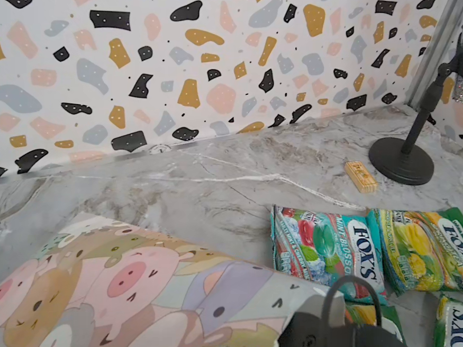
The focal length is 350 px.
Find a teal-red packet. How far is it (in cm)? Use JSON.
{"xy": [323, 245], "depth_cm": 45.1}
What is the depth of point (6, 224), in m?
0.47
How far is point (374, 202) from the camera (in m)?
0.57
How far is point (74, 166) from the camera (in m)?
0.56
